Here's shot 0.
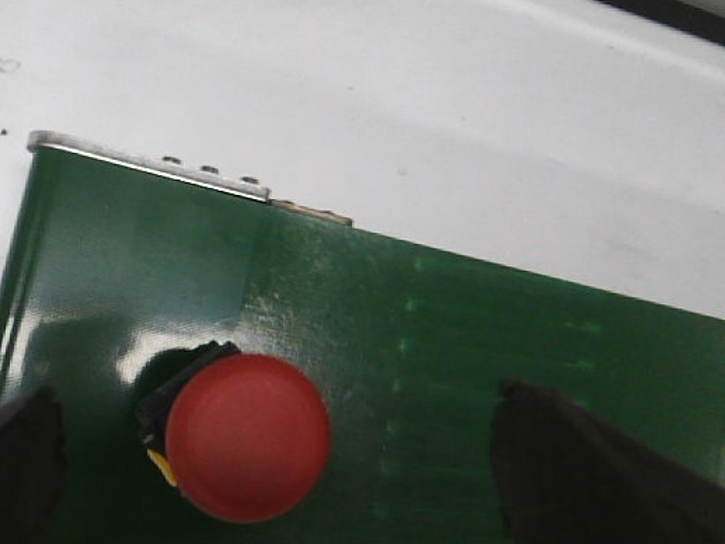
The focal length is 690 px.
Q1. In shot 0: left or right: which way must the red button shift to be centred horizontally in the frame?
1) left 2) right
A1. 2

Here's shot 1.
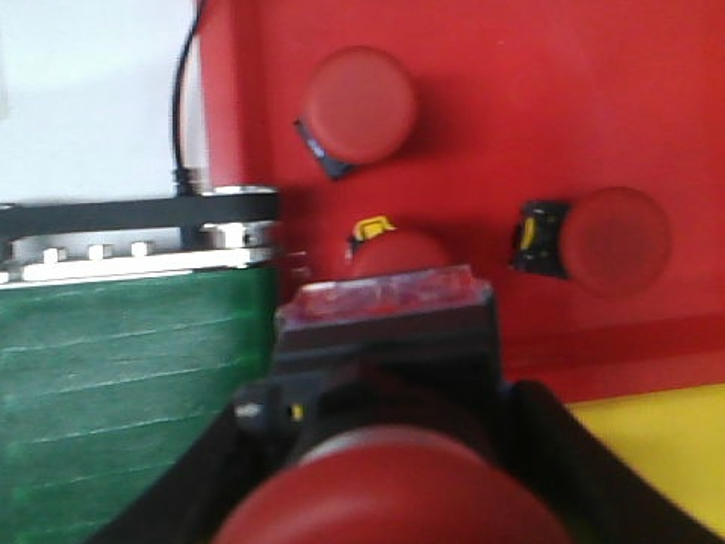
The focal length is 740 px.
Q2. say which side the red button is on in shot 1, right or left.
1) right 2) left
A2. 1

